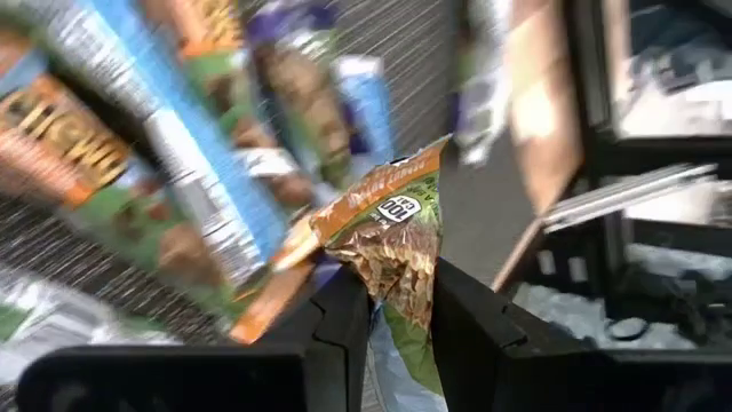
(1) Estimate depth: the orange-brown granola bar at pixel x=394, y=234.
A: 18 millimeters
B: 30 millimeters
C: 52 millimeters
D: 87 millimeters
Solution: D
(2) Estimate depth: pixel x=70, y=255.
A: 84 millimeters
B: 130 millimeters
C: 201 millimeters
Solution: B
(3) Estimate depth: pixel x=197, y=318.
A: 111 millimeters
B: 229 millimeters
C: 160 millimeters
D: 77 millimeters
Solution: C
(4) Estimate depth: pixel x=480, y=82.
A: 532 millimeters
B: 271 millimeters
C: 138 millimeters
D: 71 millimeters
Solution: B
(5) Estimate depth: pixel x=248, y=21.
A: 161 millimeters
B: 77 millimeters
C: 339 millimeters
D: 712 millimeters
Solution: A
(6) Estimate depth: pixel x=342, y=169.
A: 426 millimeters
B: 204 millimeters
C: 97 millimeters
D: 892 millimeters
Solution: B
